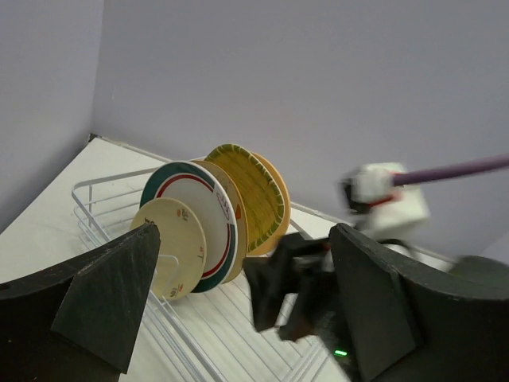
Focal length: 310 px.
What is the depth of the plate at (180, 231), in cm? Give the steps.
True size ≈ 14.4 cm
Opposite edges: (156, 199), (188, 292)
Apparent size = √((188 − 156)² + (292 − 199)²) = 98 px
Depth = focal length × true size / apparent size = 310 × 14.4 / 98 = 45.6 cm
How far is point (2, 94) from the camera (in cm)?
39.4
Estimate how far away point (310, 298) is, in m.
0.213
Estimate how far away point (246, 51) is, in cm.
62.8
